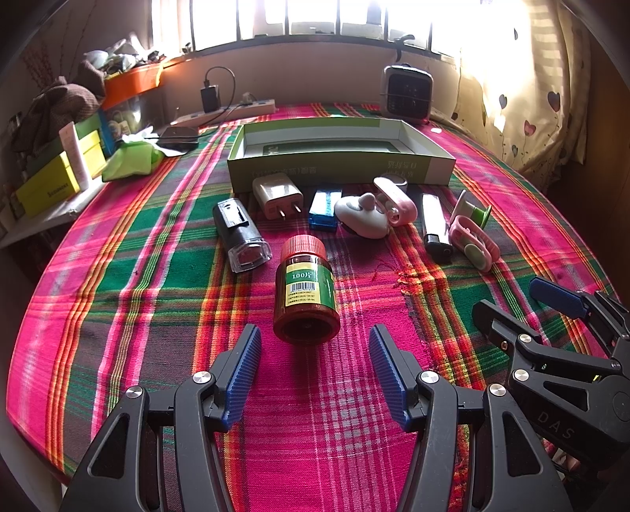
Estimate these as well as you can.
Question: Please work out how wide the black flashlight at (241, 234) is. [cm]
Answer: Something like 2.5 cm.

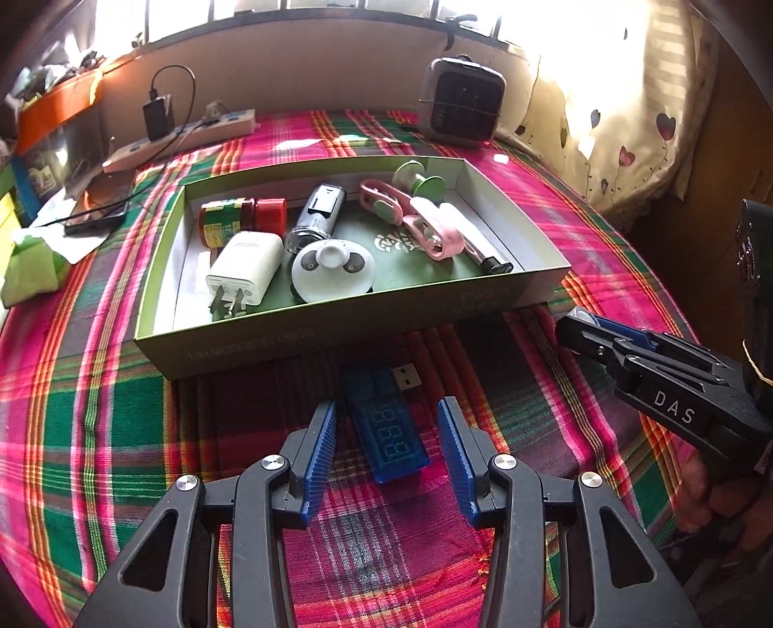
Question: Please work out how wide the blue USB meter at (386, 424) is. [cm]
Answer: Something like 2.3 cm.

